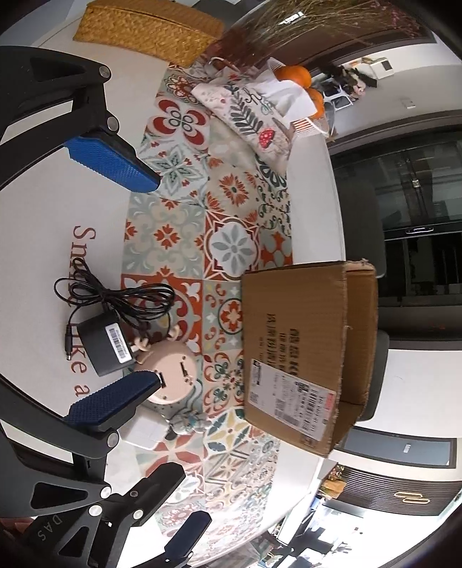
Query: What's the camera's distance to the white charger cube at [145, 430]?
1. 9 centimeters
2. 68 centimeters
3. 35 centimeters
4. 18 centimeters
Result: 4.
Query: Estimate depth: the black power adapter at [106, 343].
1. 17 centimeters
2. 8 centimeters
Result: 1.
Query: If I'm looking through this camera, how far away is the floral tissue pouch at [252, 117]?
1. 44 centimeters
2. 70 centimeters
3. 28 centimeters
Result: 3.
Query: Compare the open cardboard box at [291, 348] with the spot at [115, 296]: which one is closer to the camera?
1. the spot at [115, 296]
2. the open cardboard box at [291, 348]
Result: 1.
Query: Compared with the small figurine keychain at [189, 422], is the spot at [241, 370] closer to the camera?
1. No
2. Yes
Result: 1.
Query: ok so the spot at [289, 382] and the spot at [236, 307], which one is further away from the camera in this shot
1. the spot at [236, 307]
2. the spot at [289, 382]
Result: 1.
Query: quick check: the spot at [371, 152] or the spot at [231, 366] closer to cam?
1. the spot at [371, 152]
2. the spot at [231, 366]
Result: 2.
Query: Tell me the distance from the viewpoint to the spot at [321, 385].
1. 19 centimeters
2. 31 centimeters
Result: 1.
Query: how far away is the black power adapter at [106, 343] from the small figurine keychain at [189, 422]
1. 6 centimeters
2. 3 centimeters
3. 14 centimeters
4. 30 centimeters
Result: 3.
